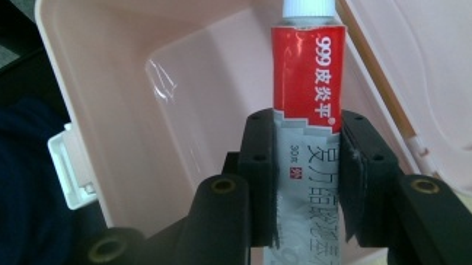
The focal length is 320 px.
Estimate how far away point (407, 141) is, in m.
0.161
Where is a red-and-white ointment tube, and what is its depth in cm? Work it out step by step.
Location: (303, 258)
Opposite edges: (275, 121), (340, 124)
Size in pixels = √((340 - 275)² + (124 - 121)²) = 65 px
True size ≈ 1.9 cm
Distance from the camera = focal length · true size / size in pixels = 320 · 1.9 / 65 = 9.4 cm
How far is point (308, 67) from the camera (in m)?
0.085
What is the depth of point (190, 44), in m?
0.308
